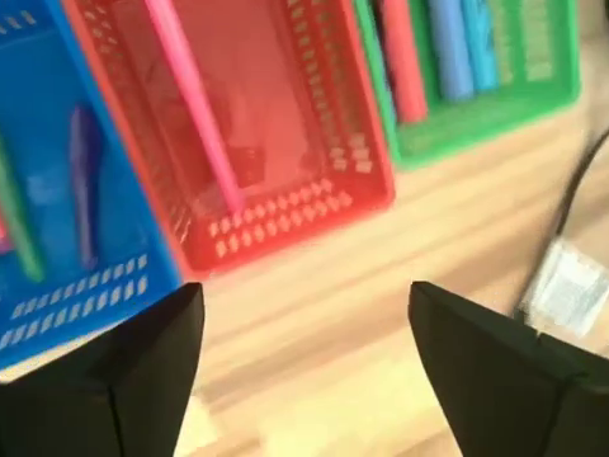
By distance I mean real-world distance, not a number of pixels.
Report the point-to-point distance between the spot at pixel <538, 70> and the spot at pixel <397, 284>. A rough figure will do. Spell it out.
fifteen centimetres
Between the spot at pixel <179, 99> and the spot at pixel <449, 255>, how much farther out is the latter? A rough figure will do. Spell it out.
nine centimetres
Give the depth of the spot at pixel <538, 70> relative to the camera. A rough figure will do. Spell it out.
twenty-four centimetres
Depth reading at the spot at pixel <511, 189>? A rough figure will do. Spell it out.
thirty centimetres
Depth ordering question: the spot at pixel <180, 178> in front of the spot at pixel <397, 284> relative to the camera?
yes
